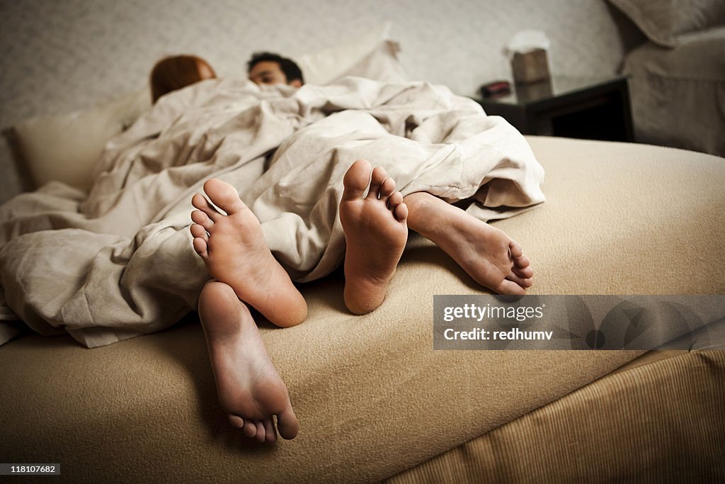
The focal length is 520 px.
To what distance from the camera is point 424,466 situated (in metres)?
0.69

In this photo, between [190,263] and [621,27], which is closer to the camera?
[190,263]

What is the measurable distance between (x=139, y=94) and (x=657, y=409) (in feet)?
5.98

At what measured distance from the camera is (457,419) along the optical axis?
67 centimetres

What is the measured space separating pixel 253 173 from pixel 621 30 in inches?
84.7

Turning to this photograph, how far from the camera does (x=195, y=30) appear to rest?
1.98 metres

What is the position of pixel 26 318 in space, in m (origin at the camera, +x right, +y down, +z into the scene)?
(-0.52, 0.12, 0.80)

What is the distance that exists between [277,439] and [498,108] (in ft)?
5.04

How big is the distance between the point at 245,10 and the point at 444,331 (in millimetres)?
1776

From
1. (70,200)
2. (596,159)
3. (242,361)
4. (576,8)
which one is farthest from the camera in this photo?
(576,8)

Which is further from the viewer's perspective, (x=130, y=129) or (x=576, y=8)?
(x=576, y=8)

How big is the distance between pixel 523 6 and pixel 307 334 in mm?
2127

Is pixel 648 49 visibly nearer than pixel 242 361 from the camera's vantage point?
No

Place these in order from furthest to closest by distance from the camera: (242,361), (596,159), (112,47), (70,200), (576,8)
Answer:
(576,8)
(112,47)
(70,200)
(596,159)
(242,361)

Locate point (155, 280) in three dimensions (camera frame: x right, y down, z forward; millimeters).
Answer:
(-290, 54, 729)

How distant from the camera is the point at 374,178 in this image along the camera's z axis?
620 millimetres

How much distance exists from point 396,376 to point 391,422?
0.20 feet

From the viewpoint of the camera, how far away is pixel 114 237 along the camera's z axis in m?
0.99

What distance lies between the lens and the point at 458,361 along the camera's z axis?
661mm

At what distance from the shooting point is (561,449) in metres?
0.69

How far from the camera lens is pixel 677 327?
693mm

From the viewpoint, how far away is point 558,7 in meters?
2.31

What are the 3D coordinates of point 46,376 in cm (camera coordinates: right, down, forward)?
(-42, 18, 70)
